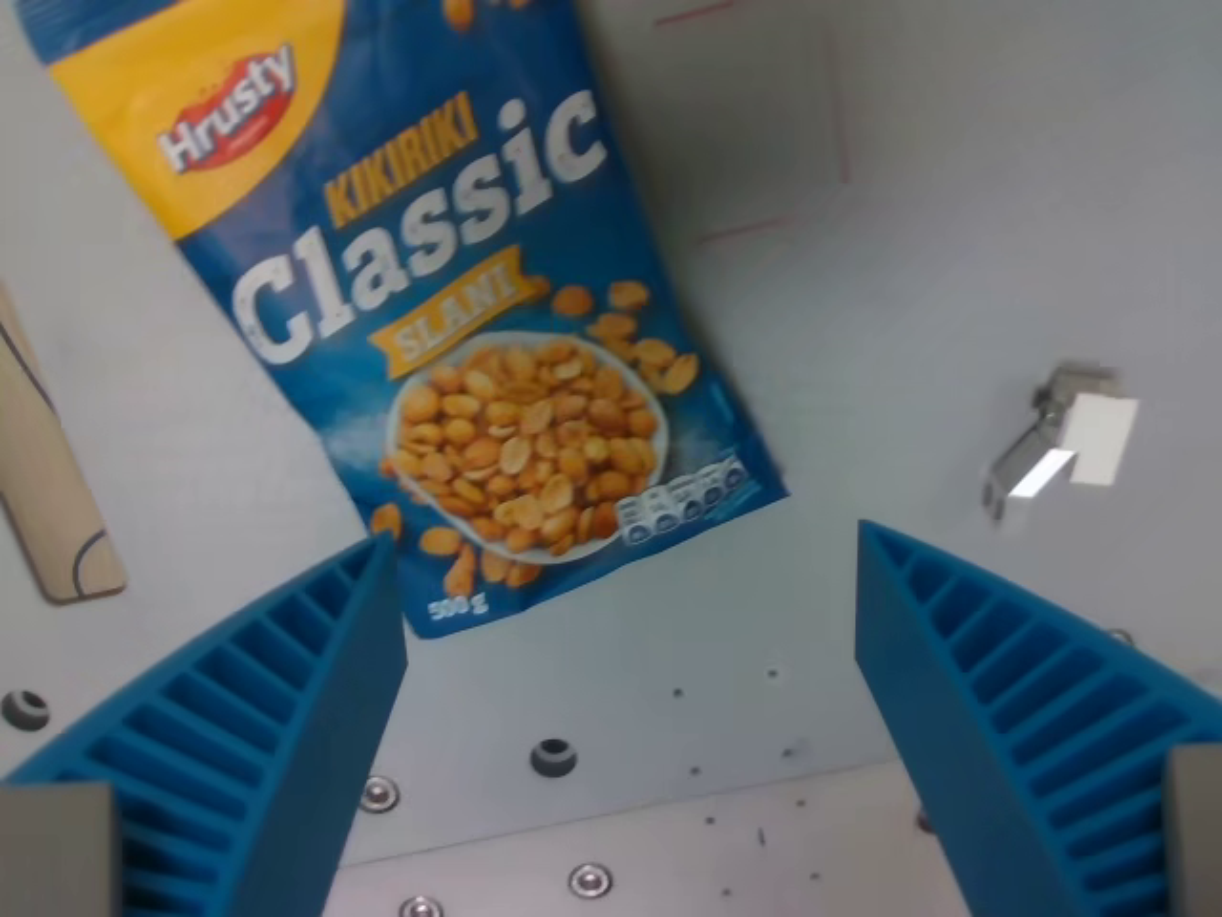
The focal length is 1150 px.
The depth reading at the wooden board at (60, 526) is sixteen inches.
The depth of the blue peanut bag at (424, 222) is thirteen inches.
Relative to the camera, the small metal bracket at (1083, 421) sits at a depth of fifteen inches.
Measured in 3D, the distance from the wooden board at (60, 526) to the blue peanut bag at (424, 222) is seven inches.
